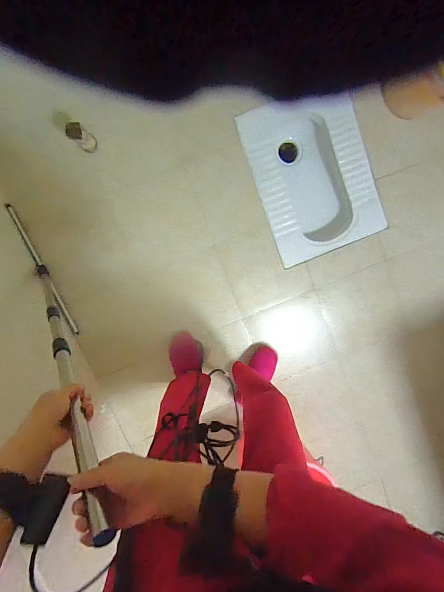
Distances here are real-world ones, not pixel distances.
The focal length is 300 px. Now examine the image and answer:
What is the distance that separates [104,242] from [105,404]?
0.606 metres

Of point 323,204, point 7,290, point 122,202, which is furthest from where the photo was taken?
point 323,204

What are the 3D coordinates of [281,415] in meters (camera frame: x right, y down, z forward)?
(0.133, 0.265, 0.677)

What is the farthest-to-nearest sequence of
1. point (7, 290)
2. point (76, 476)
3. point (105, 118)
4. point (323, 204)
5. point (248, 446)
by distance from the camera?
point (323, 204) > point (105, 118) > point (7, 290) > point (248, 446) > point (76, 476)

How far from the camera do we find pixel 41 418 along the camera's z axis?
1.349 ft

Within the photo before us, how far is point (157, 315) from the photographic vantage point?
119.3 cm

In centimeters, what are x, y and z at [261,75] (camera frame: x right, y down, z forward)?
(13.8, -77.6, 107.5)

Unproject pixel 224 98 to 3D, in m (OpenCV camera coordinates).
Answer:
(0.009, -0.652, 1.010)

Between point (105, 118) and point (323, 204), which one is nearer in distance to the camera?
point (105, 118)

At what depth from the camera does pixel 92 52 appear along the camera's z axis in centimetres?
87.7

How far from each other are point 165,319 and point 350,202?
0.828 m

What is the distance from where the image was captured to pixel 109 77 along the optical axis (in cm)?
92.3

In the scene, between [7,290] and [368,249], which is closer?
[7,290]

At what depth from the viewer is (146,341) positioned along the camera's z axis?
1.209 m

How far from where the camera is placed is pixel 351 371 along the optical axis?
118.4cm

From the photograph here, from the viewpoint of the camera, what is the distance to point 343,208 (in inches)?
45.64

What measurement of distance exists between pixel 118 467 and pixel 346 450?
1.152 meters

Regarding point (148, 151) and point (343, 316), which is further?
point (343, 316)

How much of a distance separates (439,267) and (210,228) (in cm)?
91.4

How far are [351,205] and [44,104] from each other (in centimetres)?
105.6

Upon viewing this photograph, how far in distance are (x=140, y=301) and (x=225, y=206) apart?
48.6cm

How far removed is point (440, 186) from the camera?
3.628 ft

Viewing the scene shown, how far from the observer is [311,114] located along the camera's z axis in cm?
110.1
